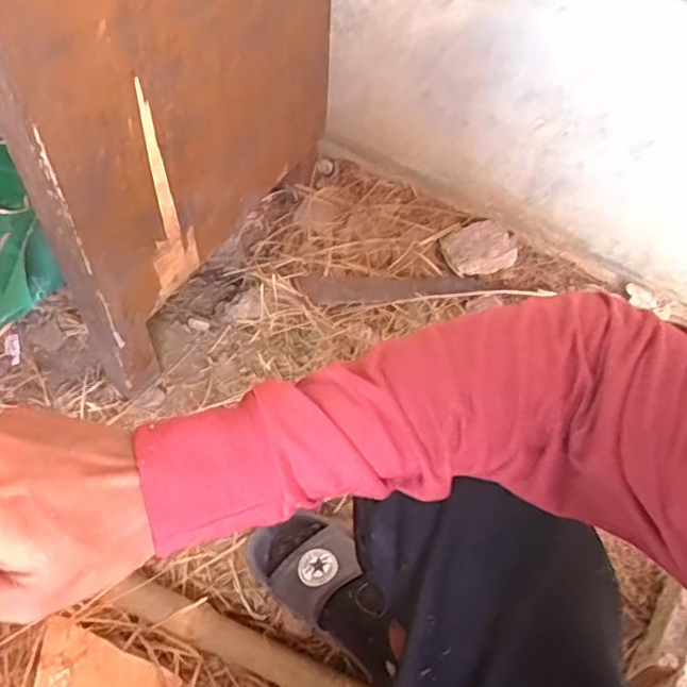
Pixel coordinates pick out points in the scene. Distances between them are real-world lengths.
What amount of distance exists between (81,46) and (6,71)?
7.1cm

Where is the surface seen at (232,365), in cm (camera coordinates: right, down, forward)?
(-15.8, 3.1, 91.2)

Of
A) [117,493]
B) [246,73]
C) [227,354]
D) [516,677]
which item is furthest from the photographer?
[227,354]

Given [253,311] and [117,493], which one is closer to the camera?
[117,493]

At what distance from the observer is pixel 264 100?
791 millimetres

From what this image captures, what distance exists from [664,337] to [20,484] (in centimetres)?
28.0

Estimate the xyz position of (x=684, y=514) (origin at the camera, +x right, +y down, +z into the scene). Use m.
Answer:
(0.139, 0.070, 0.261)

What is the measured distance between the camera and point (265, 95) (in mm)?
788

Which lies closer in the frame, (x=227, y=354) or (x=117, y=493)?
(x=117, y=493)

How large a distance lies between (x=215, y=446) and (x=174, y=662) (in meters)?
0.532

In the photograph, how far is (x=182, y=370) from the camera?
90.1 cm

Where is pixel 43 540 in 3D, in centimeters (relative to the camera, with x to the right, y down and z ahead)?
(-11.3, 7.4, 24.1)

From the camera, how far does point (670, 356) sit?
11.24 inches

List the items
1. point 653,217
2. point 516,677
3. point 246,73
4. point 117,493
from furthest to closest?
1. point 653,217
2. point 246,73
3. point 516,677
4. point 117,493

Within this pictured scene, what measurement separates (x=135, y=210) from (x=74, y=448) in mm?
472

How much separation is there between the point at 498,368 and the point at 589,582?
0.171 m

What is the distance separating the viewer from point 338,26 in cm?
90.6

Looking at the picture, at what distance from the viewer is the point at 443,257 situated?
3.253 ft

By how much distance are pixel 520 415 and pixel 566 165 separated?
69.9cm

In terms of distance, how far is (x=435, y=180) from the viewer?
102.5 centimetres

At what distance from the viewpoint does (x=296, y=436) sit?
0.288 m

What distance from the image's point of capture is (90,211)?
2.032ft

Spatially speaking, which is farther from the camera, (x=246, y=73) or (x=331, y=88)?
(x=331, y=88)
